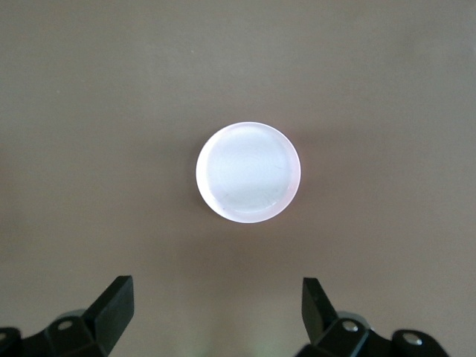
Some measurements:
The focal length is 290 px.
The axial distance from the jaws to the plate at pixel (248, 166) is 0.37 meters.
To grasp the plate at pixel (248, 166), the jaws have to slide right.
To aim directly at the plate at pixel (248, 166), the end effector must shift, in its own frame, up.
